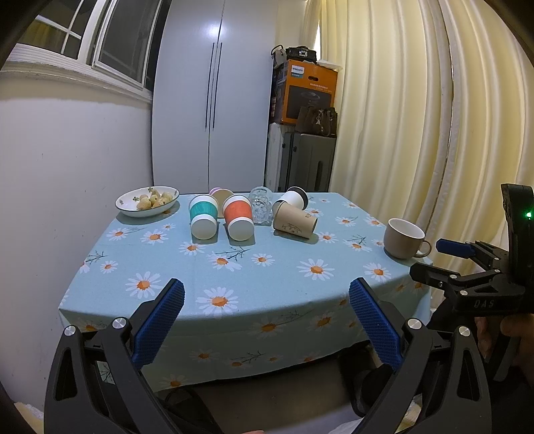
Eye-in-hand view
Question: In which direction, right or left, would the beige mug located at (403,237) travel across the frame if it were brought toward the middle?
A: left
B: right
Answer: A

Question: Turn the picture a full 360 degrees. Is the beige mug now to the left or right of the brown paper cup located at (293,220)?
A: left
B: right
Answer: B

